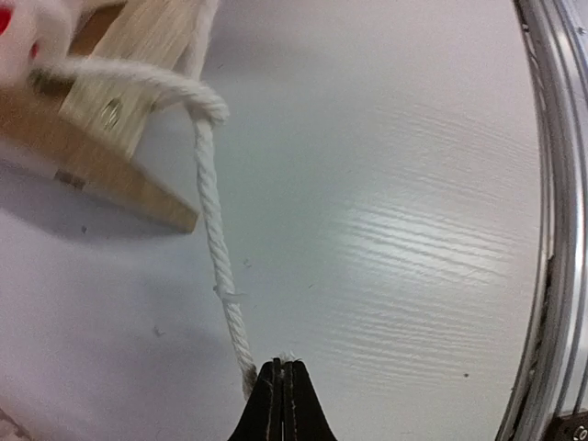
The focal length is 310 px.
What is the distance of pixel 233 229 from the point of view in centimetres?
19.2

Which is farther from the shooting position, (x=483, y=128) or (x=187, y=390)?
(x=483, y=128)

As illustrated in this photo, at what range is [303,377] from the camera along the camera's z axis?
3.21 inches

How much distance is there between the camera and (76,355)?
0.572ft

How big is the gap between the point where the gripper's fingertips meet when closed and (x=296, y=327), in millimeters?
89

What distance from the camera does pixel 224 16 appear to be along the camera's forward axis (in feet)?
0.74

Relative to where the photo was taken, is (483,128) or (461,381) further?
(483,128)

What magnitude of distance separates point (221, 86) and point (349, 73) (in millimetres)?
94

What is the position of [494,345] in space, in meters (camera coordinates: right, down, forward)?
(0.149, 0.093, 0.176)

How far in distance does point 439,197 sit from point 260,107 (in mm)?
138

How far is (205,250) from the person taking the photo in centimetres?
18.9

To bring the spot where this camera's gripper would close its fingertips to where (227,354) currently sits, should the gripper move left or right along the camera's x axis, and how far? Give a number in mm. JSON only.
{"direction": "left", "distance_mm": 35}

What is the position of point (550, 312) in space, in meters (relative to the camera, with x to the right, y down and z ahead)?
(0.209, 0.077, 0.176)

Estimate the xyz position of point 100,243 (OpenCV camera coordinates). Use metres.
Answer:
(-0.127, 0.020, 0.189)

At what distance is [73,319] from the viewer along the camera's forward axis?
17.9 centimetres

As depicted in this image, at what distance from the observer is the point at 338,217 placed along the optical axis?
0.19 m

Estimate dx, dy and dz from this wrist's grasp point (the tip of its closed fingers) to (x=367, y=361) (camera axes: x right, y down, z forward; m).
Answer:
(0.051, 0.038, 0.083)

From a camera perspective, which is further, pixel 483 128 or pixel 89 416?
pixel 483 128

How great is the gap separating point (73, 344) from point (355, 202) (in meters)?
0.22

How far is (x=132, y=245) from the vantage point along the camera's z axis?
189 mm

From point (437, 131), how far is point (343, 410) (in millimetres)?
202

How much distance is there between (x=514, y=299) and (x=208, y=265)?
8.55 inches

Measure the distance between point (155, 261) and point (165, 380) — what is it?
7.9cm

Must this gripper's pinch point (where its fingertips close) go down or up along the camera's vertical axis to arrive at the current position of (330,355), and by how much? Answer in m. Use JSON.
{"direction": "down", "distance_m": 0.033}

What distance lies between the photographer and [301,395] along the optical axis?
0.07 m
